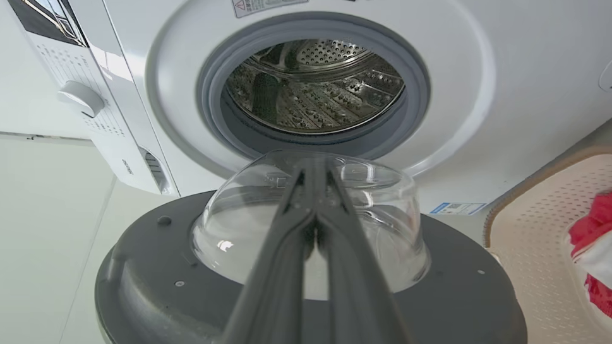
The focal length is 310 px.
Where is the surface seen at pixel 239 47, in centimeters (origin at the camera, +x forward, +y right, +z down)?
(36.0, -8.0, -14.8)

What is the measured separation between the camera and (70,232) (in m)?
1.016

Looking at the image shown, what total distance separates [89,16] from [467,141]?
0.533 metres

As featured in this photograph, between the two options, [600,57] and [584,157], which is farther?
[584,157]

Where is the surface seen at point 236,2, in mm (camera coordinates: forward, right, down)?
(310, -72, -174)

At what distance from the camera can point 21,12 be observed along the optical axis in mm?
317

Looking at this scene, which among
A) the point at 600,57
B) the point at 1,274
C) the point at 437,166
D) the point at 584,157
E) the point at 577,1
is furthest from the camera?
the point at 1,274

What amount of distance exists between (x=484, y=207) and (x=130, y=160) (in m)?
0.801

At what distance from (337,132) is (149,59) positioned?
14.34 inches

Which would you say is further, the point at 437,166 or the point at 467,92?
the point at 437,166

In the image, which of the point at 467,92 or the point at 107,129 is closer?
the point at 467,92

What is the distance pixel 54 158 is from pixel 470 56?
1353 millimetres

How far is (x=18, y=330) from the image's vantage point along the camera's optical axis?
2.940ft

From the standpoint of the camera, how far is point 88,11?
30.8 cm

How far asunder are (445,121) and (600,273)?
0.287m

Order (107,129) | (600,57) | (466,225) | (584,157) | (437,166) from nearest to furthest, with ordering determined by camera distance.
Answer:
1. (600,57)
2. (584,157)
3. (107,129)
4. (437,166)
5. (466,225)

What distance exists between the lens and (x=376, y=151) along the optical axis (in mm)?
564

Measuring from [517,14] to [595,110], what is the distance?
258mm

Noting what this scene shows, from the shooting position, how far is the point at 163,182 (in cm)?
63.1

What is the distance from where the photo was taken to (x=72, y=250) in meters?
0.993

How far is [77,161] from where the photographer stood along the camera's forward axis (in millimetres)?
1119

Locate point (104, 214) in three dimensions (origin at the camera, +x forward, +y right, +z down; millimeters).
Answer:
(1037, -665, 139)

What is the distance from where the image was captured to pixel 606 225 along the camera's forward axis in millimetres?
437
